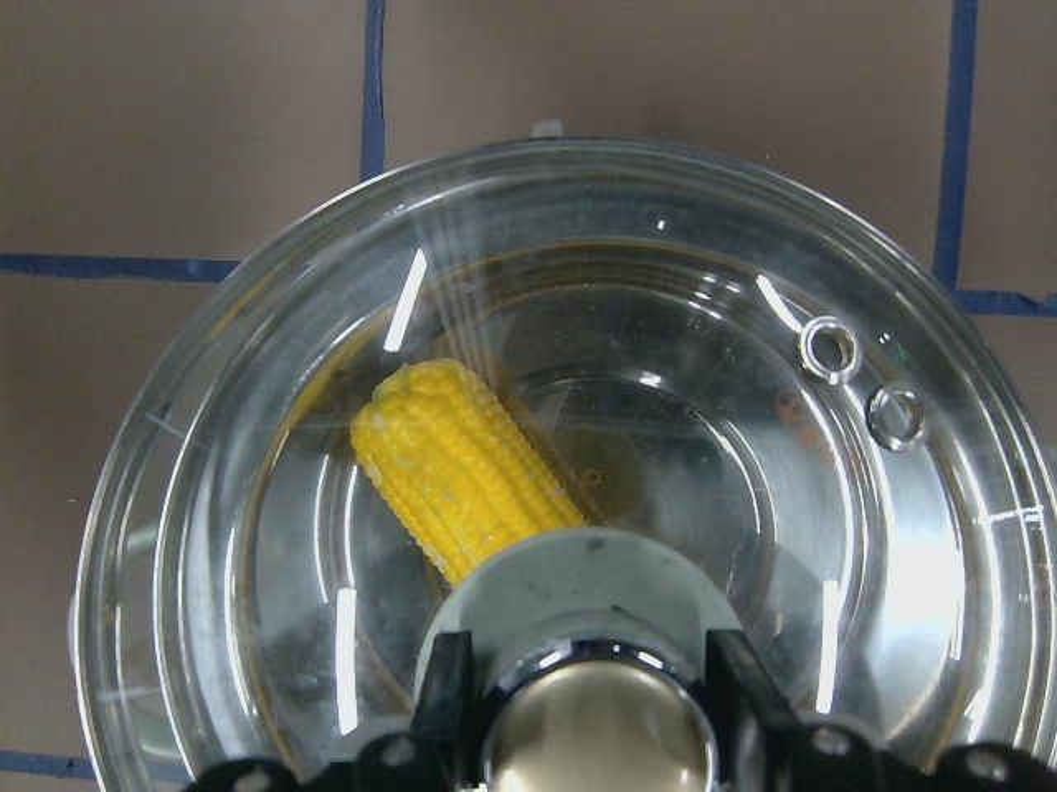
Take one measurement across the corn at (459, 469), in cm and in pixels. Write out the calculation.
Actual size ≈ 4.8 cm
Opposite edges: (397, 516), (516, 428)
Size in the image = √((516 - 397)² + (516 - 428)²) = 148 px
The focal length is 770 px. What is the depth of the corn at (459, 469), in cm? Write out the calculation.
Depth = focal length × actual size / size in the image = 770 × 4.8 / 148 = 25.0 cm
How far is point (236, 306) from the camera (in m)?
0.201
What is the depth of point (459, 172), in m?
0.205
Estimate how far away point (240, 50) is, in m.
0.327
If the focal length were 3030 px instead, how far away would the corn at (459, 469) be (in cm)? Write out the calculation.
Depth = focal length × actual size / size in the image = 3030 × 4.8 / 148 = 98.3 cm
